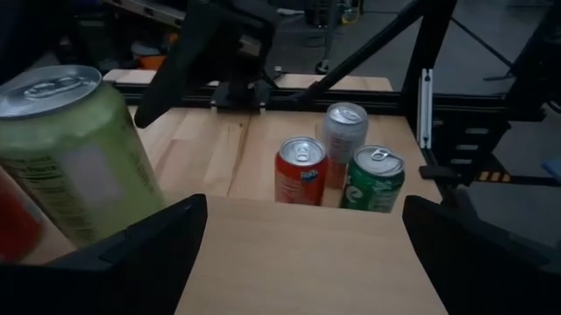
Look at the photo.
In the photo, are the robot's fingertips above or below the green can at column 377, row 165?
below
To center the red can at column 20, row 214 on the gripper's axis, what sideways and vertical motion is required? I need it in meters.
left: 0.196 m; down: 0.049 m
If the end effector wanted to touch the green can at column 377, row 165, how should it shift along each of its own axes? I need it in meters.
right: 0.094 m; down: 0.057 m; forward: 0.195 m
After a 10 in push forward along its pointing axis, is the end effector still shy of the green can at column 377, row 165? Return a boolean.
false
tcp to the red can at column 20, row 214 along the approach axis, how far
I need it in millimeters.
~77 mm
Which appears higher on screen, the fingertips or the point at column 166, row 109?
the point at column 166, row 109
